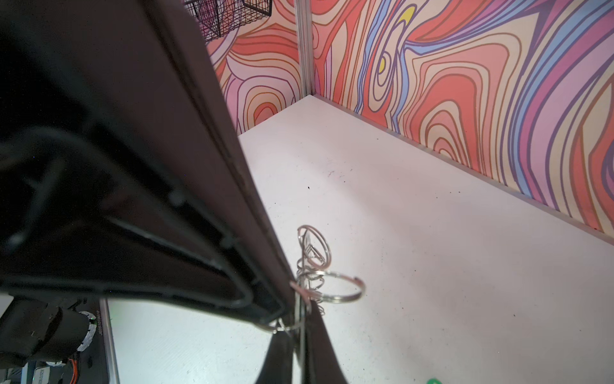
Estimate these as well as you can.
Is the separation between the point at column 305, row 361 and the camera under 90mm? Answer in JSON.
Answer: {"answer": true}
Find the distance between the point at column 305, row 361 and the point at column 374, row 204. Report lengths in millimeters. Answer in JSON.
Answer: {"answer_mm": 420}
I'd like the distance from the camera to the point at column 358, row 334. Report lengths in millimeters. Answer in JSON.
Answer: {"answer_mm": 318}
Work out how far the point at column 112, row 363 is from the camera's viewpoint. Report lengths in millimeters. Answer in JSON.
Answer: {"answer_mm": 329}
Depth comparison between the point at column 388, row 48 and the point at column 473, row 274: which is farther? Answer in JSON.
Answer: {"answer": "point at column 388, row 48"}
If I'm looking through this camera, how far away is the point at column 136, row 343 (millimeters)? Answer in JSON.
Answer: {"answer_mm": 345}
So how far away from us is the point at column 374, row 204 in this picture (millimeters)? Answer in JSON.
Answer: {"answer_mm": 456}
